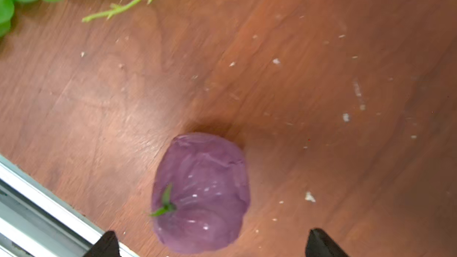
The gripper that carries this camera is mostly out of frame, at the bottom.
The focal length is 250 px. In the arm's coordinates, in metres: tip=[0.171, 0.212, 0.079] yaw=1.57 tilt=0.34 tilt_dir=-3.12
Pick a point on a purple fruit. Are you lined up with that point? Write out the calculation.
Purple fruit: pixel (200, 193)
Spot straight below the gripper: (210, 212)
Error right in the picture ≈ -0.004 m
Error up in the picture ≈ 0.007 m
Picture right, in the arm's axes = (cos(yaw), sin(yaw)) = (cos(1.57), sin(1.57)) = (0.001, 1.000)
Picture up, in the arm's axes = (-sin(yaw), cos(yaw)) = (-1.000, 0.001)
Move = error right · picture right + error up · picture up = -0.004 · (0.001, 1.000) + 0.007 · (-1.000, 0.001) = (-0.007, -0.004) m
New position = tip + move = (0.171, 0.212) + (-0.007, -0.004) = (0.164, 0.208) m
Length of the move = √((-0.007)² + (-0.004)²) = 0.008 m
Lined up (within 0.02 m)? 0.008 < 0.02, so yes
